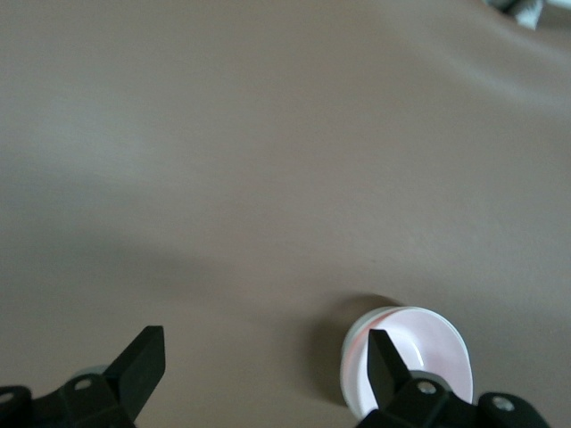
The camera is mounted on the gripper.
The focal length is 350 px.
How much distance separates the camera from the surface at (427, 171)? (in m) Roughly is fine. Somewhere near 0.35 meters.
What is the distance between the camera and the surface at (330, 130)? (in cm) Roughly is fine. Approximately 35 centimeters.
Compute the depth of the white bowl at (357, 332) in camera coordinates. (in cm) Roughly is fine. Approximately 32 centimeters.
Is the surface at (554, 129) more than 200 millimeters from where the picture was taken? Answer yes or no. Yes.
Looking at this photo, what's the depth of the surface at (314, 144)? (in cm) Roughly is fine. It's about 35 centimeters away.
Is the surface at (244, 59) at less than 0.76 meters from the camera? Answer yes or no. Yes.
